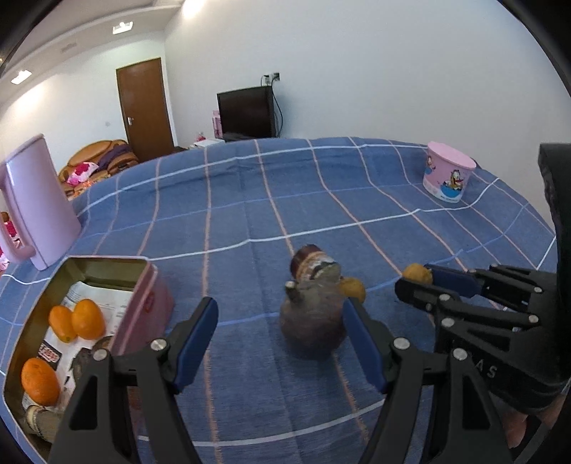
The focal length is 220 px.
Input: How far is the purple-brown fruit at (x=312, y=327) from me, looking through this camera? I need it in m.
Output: Approx. 0.117 metres.
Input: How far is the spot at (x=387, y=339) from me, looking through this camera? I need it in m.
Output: Approx. 0.073 metres.
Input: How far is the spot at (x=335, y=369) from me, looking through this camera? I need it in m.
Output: Approx. 0.126 metres.
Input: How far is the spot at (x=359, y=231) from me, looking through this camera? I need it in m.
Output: Approx. 0.240 metres.
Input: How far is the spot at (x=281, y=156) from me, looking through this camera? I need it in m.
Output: Approx. 0.336 metres.
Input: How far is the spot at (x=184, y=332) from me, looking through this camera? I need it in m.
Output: Approx. 0.080 metres.
